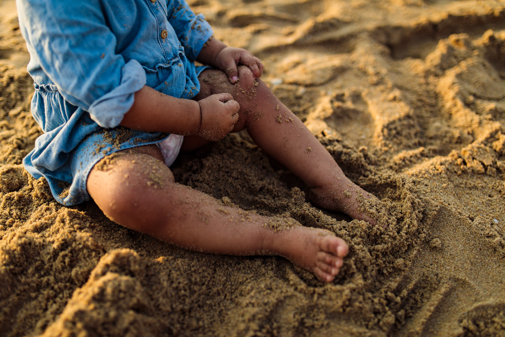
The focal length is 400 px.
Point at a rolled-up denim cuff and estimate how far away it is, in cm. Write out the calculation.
Location: (119, 96)
Opposite edges: (98, 124), (141, 65)
Apparent span = sqrt((141 - 98)**2 + (124 - 65)**2) = 73 px
Physical span ~ 8.5 cm
Distance = focal length * physical span / apparent span = 400 * 8.5 / 73 = 46.6 cm
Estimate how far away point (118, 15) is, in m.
0.488
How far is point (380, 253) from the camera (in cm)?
51.2
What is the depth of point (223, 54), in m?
0.643
